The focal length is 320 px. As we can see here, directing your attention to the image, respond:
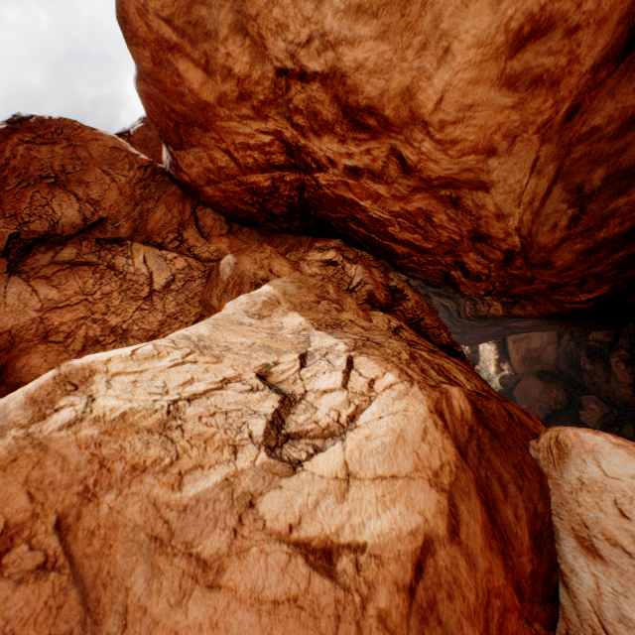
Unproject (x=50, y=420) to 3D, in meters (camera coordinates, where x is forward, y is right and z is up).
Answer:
(4.68, -3.94, -1.51)

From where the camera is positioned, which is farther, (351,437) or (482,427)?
(482,427)

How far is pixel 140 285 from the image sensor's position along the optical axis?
14328 millimetres

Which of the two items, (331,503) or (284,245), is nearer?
(331,503)

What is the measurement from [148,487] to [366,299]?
11236mm

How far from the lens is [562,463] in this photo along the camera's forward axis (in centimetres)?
577

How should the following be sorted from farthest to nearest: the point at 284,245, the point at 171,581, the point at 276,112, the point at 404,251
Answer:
the point at 284,245 → the point at 404,251 → the point at 276,112 → the point at 171,581

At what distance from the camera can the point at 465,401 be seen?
645 cm

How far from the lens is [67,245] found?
15.1 m

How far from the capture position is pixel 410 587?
4363 mm

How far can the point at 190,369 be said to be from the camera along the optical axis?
21.4 ft

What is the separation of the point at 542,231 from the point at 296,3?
10298 mm

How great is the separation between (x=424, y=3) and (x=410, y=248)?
840cm

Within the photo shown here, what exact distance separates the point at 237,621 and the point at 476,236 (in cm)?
1278

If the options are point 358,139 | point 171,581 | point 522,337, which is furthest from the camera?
point 522,337

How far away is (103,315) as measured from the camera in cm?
1328

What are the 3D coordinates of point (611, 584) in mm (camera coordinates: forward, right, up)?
(4789, 4437, -4033)

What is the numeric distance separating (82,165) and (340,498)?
22008mm

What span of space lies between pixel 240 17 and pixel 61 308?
12.2 meters

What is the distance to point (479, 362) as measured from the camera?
1421 inches

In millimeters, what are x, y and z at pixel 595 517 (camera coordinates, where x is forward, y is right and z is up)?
(5020, 4400, -3161)

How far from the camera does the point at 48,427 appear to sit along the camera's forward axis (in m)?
4.58

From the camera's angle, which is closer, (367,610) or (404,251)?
(367,610)
